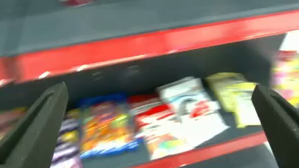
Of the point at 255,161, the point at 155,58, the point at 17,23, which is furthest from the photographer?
the point at 255,161

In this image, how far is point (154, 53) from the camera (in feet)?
1.389

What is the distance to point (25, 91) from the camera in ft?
2.477

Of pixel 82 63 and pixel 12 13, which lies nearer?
pixel 82 63

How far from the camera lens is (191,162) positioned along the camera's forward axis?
714 millimetres

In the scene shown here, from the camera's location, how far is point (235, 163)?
105.4cm

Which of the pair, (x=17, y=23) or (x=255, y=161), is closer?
(x=17, y=23)

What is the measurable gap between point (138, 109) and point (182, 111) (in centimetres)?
14.7

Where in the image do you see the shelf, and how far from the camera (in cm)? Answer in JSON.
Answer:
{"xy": [151, 7], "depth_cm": 50.0}

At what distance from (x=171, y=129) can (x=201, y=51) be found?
12.22 inches

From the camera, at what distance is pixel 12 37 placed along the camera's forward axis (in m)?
0.423

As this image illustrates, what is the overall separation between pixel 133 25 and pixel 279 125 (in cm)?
36.5

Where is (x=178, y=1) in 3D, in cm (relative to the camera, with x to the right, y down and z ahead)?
(6.0, -17.2, 51.7)

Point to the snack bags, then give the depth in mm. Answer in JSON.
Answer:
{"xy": [166, 117], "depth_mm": 743}

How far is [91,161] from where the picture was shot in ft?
2.191

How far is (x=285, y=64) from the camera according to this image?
2.487 feet

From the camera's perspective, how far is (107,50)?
405 mm

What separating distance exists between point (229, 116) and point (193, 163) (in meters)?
0.373

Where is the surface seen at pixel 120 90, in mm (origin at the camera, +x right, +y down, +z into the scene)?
(-102, 27, 849)
